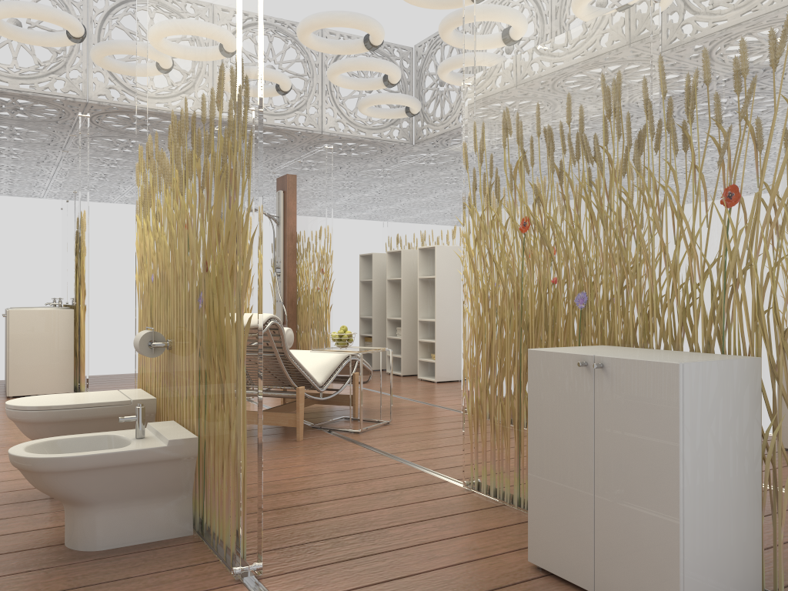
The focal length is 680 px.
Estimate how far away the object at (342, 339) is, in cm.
478.3
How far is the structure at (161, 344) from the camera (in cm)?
300.9
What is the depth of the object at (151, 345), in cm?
301.2
